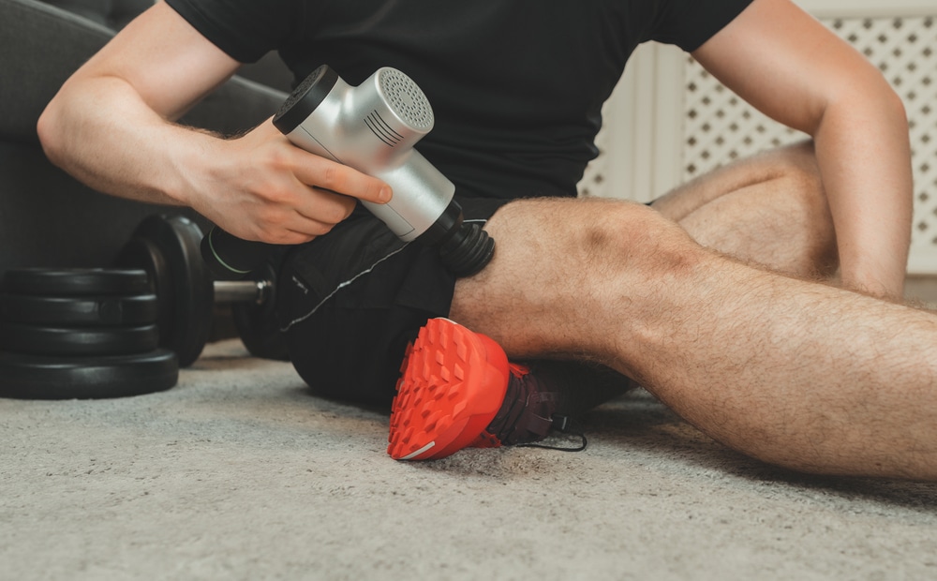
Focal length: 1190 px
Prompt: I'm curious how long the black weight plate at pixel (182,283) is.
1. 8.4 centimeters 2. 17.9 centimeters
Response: 2.

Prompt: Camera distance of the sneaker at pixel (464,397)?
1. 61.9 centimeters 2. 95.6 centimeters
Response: 2.

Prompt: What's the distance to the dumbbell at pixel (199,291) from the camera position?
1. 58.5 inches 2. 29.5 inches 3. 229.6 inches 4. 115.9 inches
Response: 1.

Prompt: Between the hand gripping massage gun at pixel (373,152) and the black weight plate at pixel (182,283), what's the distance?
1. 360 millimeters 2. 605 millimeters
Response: 2.

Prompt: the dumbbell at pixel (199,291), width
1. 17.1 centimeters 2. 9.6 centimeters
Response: 1.

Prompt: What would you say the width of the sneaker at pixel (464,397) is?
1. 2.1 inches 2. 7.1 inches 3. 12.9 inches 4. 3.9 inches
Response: 4.

